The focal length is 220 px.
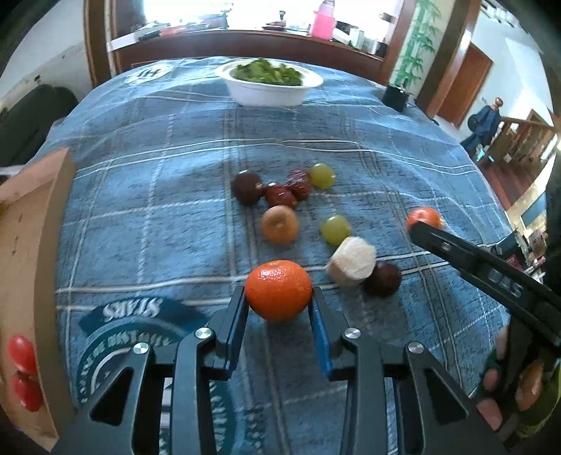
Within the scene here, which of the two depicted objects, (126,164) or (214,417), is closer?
(214,417)

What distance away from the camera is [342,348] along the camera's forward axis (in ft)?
0.241

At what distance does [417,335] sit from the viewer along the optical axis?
5.09 inches

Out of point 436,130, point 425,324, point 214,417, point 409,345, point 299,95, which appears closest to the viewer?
point 409,345

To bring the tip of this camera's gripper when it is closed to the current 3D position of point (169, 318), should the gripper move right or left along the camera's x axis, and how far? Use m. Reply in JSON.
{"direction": "left", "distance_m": 0.068}

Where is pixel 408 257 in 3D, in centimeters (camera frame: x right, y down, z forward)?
(11.5, 1.8, 16.7)

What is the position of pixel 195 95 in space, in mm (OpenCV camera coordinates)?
(-126, -218, 262)

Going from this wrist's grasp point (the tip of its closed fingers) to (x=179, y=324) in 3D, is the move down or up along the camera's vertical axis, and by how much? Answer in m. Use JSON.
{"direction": "down", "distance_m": 0.020}

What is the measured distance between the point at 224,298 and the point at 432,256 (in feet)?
0.624

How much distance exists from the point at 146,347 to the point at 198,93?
339 mm

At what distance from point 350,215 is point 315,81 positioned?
0.689 ft

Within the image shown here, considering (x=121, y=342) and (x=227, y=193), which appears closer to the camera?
(x=121, y=342)

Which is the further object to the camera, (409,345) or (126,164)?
(126,164)

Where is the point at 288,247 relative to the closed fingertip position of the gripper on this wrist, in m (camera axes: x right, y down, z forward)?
(0.007, -0.027, 0.026)

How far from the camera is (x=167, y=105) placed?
9.51 inches

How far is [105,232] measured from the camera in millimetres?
139

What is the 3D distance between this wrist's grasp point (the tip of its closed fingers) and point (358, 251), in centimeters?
5.8

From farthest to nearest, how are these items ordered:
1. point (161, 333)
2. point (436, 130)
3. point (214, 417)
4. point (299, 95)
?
1. point (436, 130)
2. point (299, 95)
3. point (161, 333)
4. point (214, 417)

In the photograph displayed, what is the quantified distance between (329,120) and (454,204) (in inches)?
8.11

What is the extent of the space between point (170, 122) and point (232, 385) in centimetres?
27.4

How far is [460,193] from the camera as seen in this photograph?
0.803ft

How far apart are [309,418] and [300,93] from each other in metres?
0.327

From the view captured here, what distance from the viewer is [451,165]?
0.278 meters

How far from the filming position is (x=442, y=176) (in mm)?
258

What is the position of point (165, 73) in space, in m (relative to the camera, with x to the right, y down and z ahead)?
(-0.252, -0.366, 0.331)

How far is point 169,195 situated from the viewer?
0.547ft

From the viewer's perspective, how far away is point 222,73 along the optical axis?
0.733 ft
